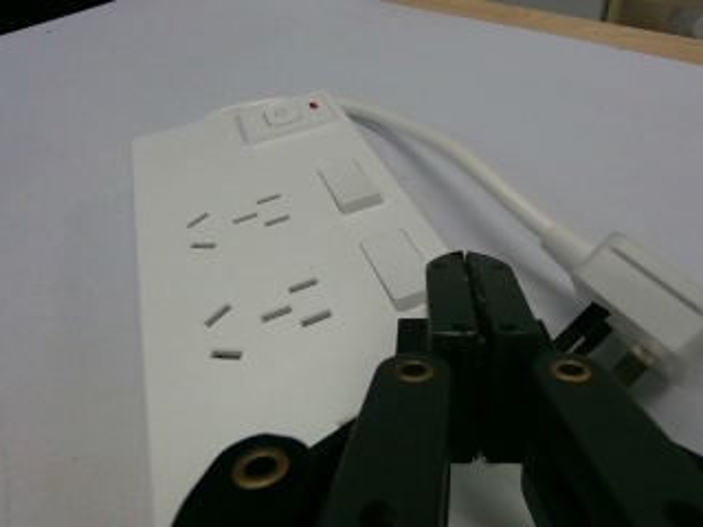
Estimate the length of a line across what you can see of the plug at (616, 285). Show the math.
Real size ≈ 5.3 cm
Edge pixels: (555, 224), (697, 366)
Size in the image = √((697 − 555)² + (366 − 224)²) = 201 px
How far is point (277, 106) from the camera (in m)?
0.199
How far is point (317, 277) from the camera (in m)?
0.132
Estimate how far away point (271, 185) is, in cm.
16.4
